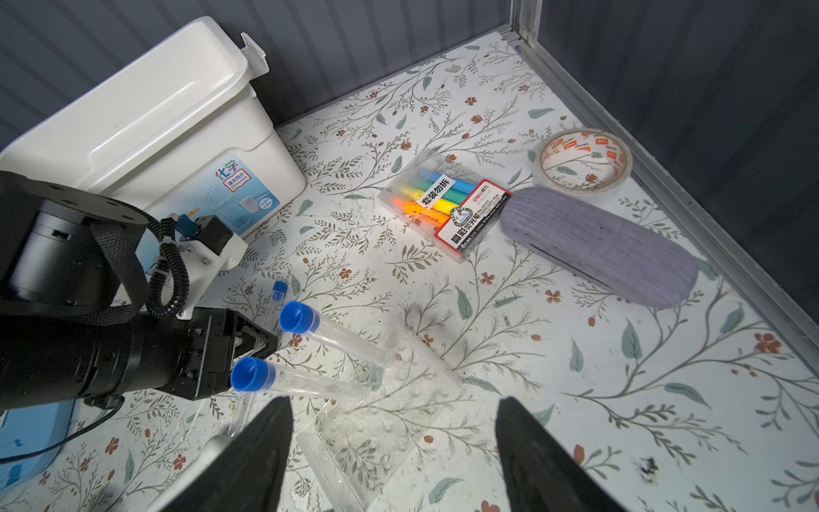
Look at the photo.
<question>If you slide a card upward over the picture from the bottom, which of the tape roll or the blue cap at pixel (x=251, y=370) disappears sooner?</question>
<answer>the blue cap</answer>
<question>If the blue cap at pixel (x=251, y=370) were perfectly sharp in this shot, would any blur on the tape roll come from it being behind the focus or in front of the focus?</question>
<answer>behind the focus</answer>
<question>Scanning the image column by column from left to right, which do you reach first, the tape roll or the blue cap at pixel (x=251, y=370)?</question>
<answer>the blue cap</answer>
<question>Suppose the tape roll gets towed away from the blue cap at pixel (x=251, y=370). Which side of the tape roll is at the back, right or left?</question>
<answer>left</answer>
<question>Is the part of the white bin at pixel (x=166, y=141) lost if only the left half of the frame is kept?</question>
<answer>no</answer>
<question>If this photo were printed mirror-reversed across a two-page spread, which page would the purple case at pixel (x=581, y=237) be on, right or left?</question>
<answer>left</answer>
